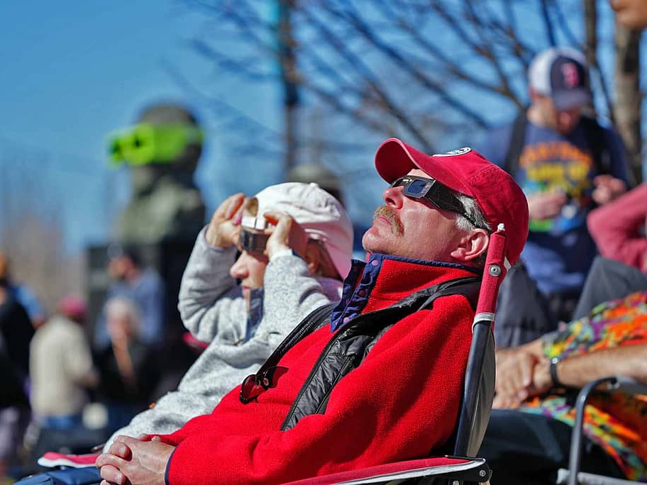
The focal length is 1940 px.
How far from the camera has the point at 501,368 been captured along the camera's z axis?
760cm

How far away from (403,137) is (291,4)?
1.41 meters

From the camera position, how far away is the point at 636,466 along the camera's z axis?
6.71m

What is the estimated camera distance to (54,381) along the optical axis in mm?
19944

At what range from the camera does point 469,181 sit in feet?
16.5

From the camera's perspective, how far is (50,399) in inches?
783

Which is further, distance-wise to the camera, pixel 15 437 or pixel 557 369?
pixel 15 437

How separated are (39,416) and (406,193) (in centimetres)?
1586

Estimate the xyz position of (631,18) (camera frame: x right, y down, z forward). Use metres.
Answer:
(1.22, -0.89, 7.69)

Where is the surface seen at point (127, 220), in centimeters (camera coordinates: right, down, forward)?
(-255, -29, 2519)

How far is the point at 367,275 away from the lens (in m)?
5.01

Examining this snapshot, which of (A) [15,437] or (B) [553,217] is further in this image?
(A) [15,437]

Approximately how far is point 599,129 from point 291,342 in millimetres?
4845

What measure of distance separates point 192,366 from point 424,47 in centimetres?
675

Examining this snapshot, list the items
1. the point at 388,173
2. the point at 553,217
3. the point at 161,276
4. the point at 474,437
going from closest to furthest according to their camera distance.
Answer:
the point at 474,437, the point at 388,173, the point at 553,217, the point at 161,276

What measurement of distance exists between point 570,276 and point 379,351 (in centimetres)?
524

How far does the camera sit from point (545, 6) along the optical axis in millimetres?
12216

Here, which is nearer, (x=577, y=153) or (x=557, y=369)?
(x=557, y=369)

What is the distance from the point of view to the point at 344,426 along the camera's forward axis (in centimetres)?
431

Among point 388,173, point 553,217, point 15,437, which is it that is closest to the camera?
point 388,173

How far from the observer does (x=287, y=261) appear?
20.1 feet

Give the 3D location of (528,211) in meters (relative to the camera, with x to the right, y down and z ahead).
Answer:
(0.54, -0.08, 5.10)

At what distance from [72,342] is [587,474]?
14.1 m
